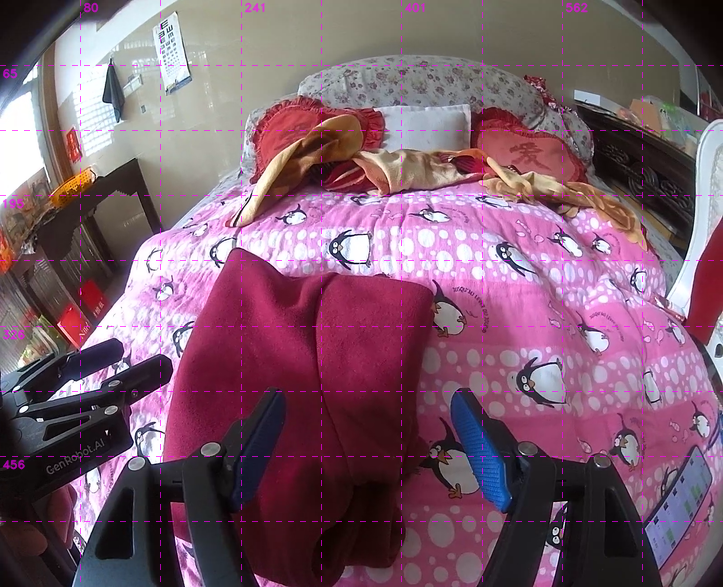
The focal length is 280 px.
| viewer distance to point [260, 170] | 30 inches. |
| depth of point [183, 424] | 6 inches. |
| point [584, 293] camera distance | 11 inches. |
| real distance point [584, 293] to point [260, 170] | 36 inches. |
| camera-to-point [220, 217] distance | 16 inches. |
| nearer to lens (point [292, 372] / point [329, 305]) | Point [292, 372]. |
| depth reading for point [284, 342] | 7 inches. |
